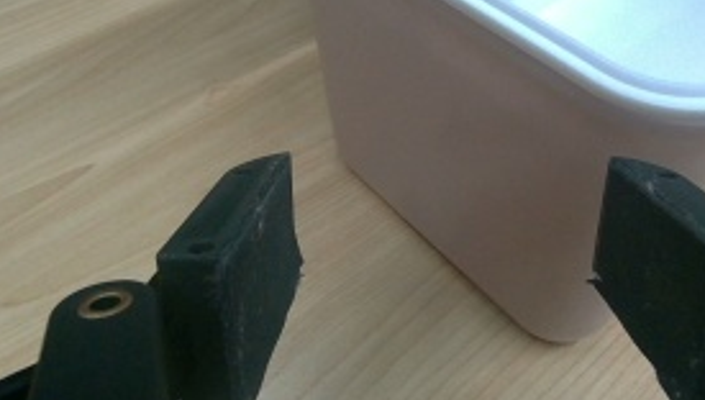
Query: Report the depth value at the spot at (449, 183). I need it in cm. Just the number.
Result: 19.0
Query: How much distance separates the camera from the spot at (593, 214) (cm)? Just the number.
Result: 13.5
Query: If you measured from the camera, would the spot at (242, 362) or the spot at (314, 265) be closer?
Result: spot at (242, 362)
